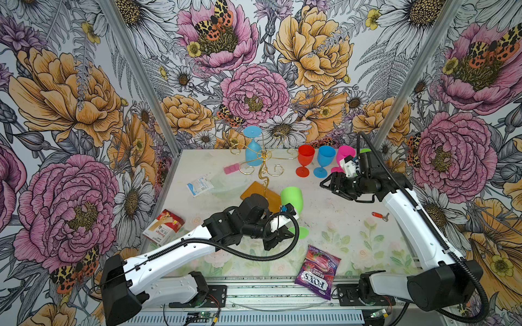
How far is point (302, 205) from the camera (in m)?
0.743
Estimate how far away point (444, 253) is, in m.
0.415
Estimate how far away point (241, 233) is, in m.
0.538
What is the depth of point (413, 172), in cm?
95.7
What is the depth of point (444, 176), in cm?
78.8
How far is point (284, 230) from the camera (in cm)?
62.3
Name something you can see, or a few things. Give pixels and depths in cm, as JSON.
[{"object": "purple Fox's candy bag", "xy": [316, 273], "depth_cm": 78.6}]
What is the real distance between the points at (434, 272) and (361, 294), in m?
0.412
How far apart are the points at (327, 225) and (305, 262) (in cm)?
20.6
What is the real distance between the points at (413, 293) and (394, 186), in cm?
24.2
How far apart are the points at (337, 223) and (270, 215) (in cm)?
45.2
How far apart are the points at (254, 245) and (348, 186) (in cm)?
46.7
